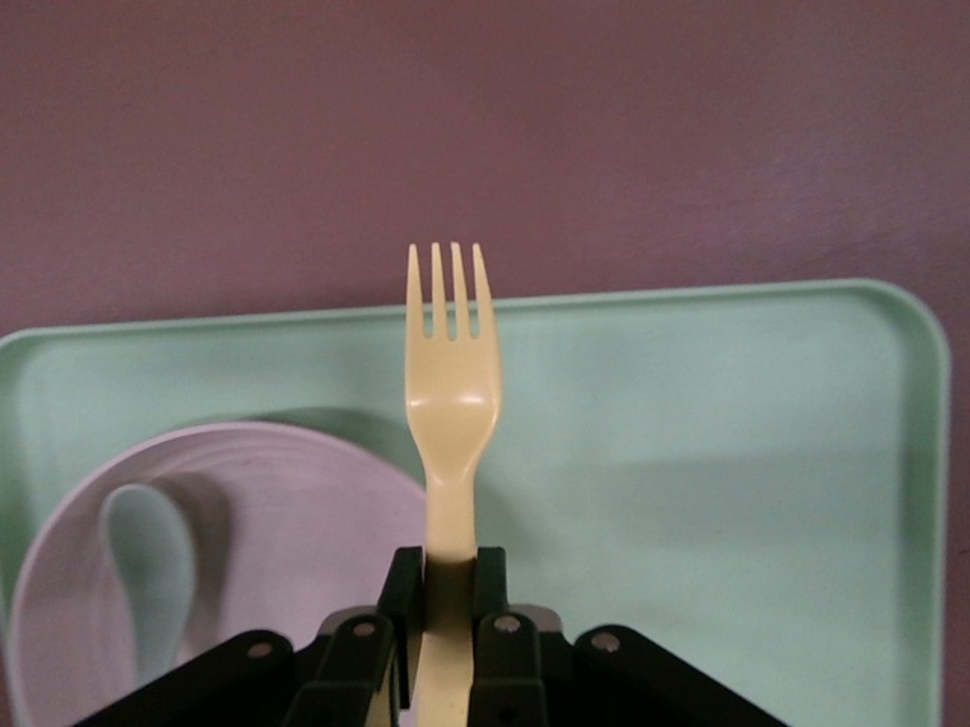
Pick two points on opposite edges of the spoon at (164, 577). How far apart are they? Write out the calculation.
Real size ~ 2.8 cm
Edge pixels: (123, 587), (194, 571)
Size in pixels = sqrt((194 - 123)**2 + (587 - 571)**2) = 73 px
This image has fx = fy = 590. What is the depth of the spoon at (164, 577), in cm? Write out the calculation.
Depth = focal length * real size / size in pixels = 590 * 2.8 / 73 = 22.6 cm
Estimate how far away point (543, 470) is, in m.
0.23
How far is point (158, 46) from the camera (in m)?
0.23
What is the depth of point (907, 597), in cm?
22.9
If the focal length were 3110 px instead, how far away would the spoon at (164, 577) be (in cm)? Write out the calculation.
Depth = focal length * real size / size in pixels = 3110 * 2.8 / 73 = 119.3 cm
